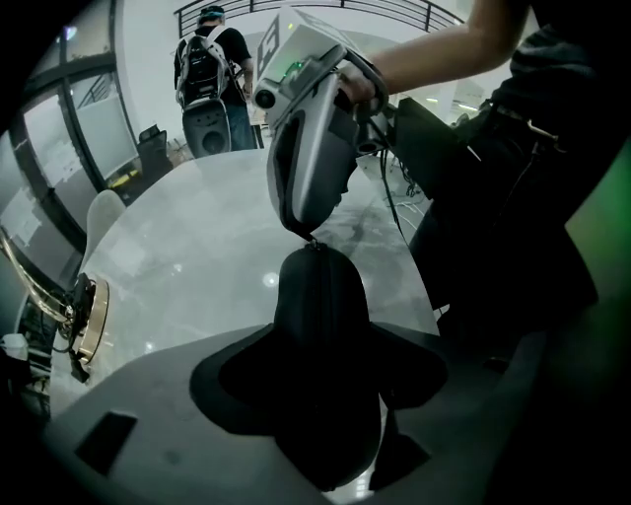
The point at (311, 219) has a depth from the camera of 9 cm.
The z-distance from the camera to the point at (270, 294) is 14 cm.
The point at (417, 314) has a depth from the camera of 13 cm.
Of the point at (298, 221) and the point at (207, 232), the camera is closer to the point at (298, 221).
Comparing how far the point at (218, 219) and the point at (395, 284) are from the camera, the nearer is the point at (395, 284).
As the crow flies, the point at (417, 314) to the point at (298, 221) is 15 cm.
